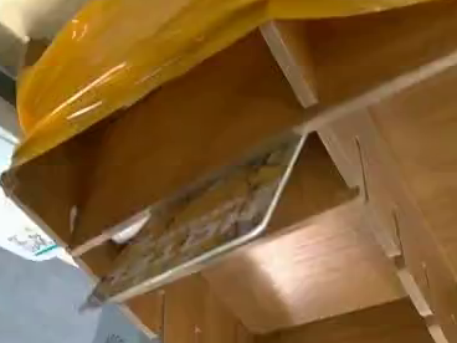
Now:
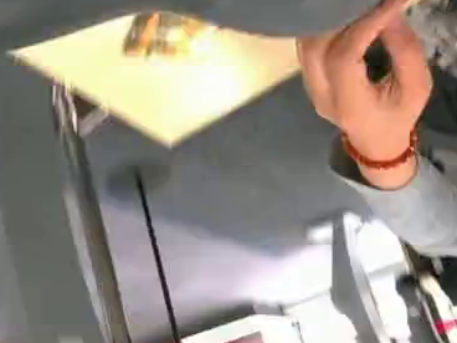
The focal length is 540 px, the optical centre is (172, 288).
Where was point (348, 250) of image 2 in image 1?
out of view
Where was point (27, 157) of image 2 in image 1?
hidden
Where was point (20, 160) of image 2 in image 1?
hidden
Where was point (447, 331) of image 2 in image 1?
out of view
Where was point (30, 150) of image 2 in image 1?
hidden
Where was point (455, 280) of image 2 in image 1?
out of view
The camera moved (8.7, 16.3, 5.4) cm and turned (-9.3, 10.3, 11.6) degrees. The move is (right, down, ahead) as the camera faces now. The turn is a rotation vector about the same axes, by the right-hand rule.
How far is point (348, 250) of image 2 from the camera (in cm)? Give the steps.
In image 1: out of view, so can't triangulate
Estimated depth ≈ 358.3 cm
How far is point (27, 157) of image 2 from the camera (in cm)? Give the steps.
In image 1: hidden, so can't triangulate
Estimated depth ≈ 122.8 cm
